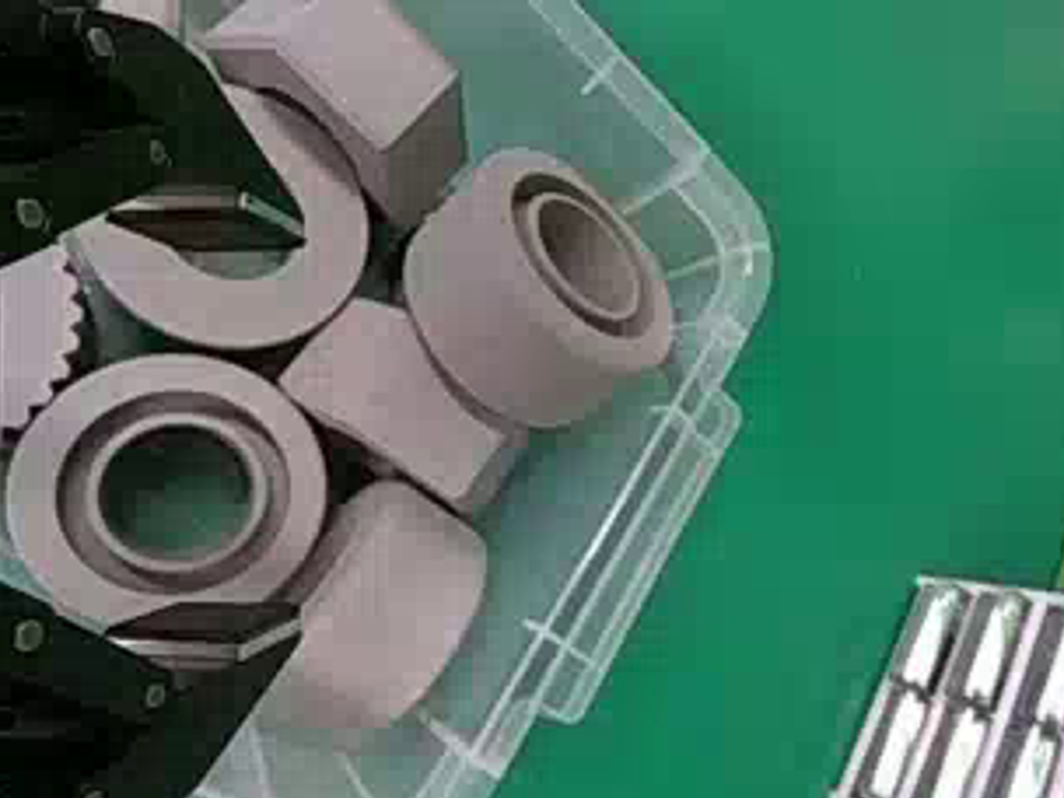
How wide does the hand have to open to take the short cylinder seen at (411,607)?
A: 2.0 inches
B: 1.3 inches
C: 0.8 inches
A
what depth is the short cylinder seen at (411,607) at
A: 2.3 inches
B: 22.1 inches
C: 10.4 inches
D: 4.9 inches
C
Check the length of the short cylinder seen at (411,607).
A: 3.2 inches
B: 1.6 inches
A
